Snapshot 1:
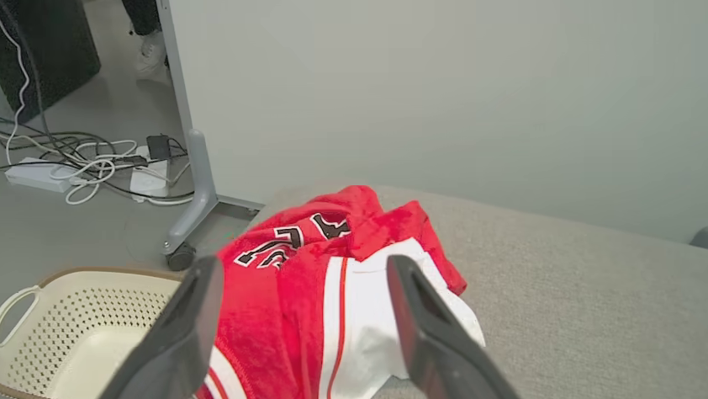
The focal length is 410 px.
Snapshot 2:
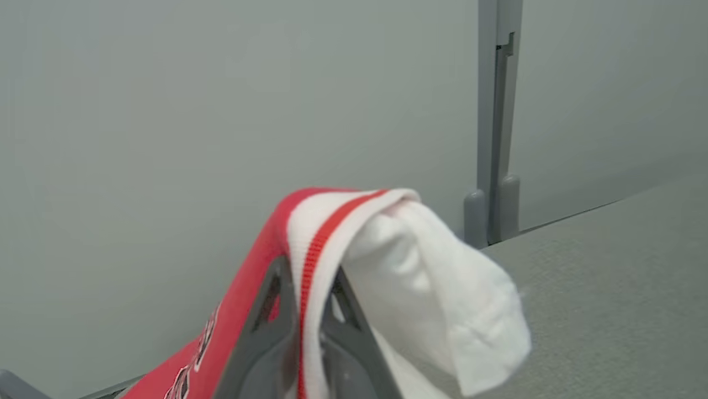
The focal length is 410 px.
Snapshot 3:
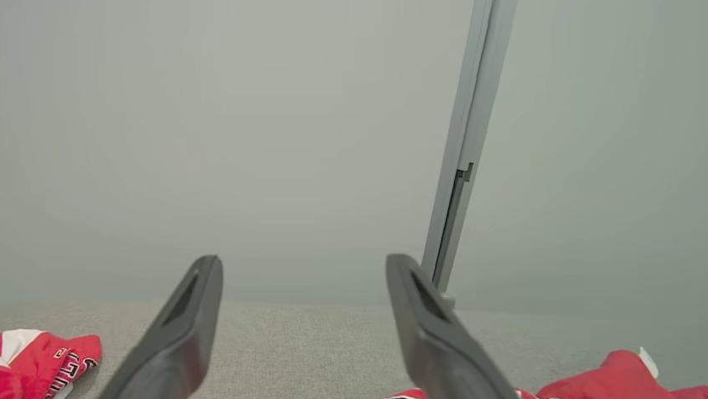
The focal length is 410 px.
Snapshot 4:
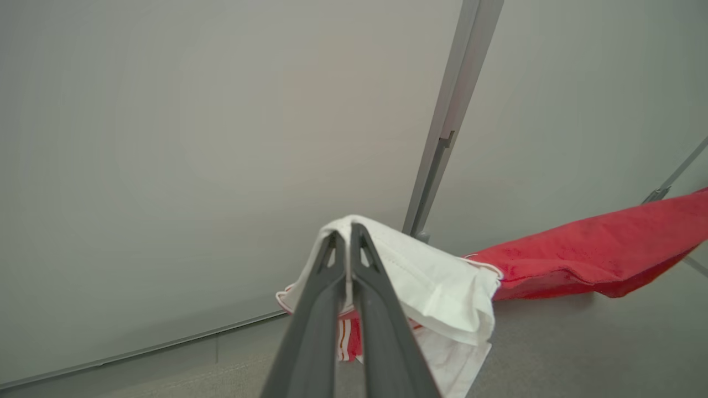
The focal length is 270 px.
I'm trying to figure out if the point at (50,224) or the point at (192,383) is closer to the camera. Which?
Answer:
The point at (50,224) is closer.
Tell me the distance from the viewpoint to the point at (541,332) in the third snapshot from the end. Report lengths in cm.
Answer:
About 40.7 cm.
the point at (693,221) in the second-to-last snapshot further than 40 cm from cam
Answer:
Yes
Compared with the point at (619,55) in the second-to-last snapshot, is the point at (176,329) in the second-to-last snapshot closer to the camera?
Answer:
Yes
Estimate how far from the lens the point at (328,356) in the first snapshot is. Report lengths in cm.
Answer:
Estimated at 22.9 cm.
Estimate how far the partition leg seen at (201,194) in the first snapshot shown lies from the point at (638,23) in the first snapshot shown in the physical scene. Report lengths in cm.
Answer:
Roughly 79.2 cm in a straight line.
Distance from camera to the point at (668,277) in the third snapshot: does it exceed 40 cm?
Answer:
Yes
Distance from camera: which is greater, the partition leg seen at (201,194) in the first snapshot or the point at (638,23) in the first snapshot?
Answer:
The partition leg seen at (201,194) in the first snapshot sits farther back.
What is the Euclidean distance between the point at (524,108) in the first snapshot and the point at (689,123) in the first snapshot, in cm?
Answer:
That's roughly 22.5 cm.
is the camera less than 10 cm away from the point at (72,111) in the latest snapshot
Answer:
No
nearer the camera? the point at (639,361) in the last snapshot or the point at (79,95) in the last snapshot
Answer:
The point at (79,95) in the last snapshot is closest.
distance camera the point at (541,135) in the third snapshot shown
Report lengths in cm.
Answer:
It's roughly 77.0 cm from the lens.
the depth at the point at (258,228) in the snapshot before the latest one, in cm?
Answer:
71.4 cm.
